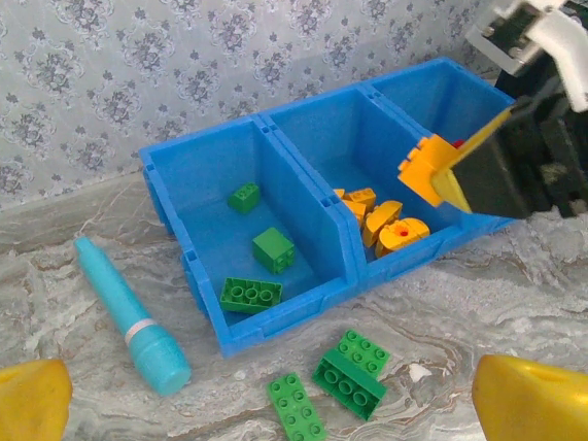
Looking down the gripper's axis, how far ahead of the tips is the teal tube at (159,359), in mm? The teal tube at (159,359) is 216mm ahead.
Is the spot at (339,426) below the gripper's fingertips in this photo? Yes.
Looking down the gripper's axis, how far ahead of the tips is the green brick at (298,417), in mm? The green brick at (298,417) is 185mm ahead.
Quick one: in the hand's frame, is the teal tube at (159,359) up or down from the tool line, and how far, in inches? Move 7.9in down.
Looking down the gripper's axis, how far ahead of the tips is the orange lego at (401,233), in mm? The orange lego at (401,233) is 360mm ahead.
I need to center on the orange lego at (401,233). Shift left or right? The answer is right.
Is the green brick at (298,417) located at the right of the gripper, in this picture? yes
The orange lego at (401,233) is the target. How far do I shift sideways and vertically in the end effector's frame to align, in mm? Shift 156mm right and 138mm down.
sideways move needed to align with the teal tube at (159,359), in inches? Just about 4.0in left.
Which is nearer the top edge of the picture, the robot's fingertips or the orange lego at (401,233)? The orange lego at (401,233) is closer to the top edge than the robot's fingertips.
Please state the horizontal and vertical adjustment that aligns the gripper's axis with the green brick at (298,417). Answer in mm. The gripper should go 28mm right and 239mm down.
